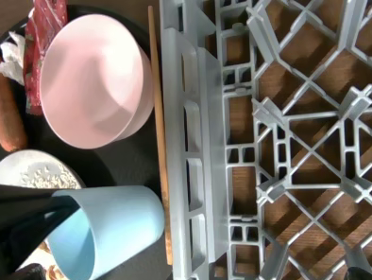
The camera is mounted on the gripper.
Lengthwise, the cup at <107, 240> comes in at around 10.0 cm.
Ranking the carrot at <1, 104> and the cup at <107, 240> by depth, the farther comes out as the carrot.
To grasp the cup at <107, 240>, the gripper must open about 6.7 cm.
